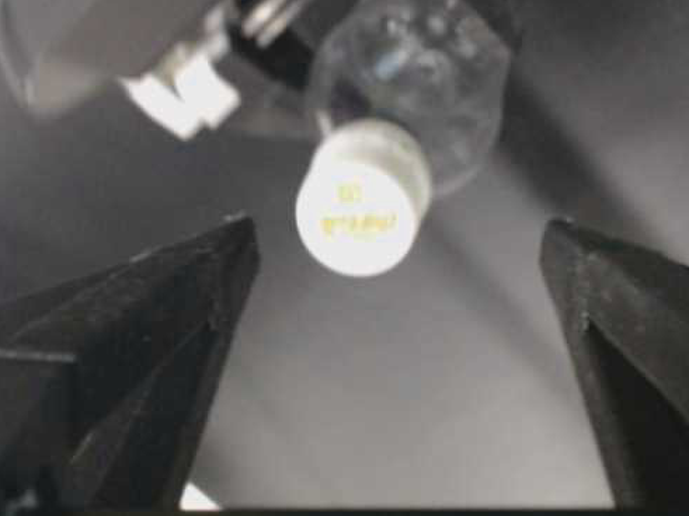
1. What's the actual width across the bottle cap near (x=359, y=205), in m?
0.031
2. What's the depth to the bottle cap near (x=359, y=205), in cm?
22.6
